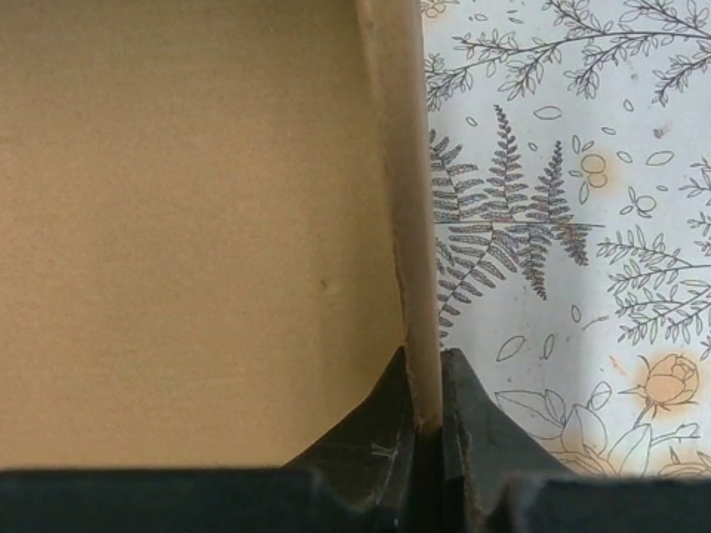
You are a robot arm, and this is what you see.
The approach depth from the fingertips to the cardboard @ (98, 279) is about 2.1 centimetres.
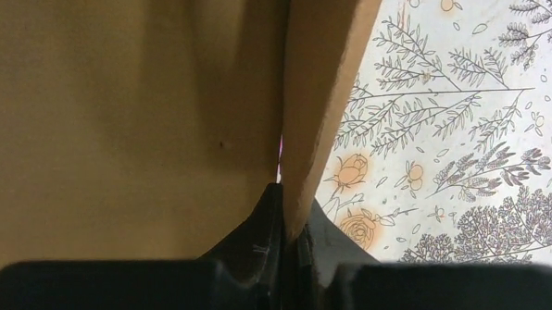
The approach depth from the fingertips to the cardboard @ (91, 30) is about 4.3 centimetres.
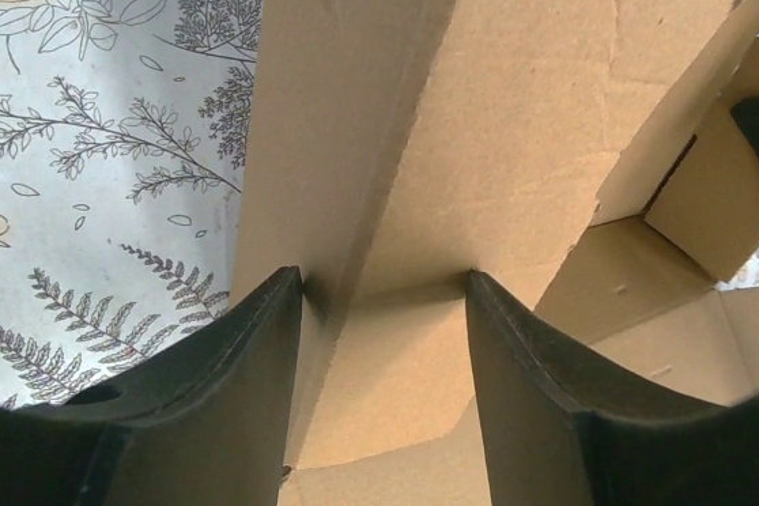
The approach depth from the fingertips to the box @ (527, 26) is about 0.6 centimetres.
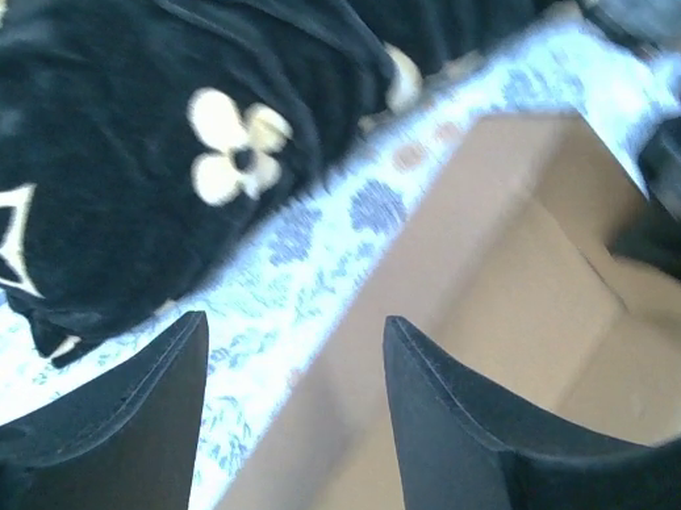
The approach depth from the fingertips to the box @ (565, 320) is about 10.6 centimetres.
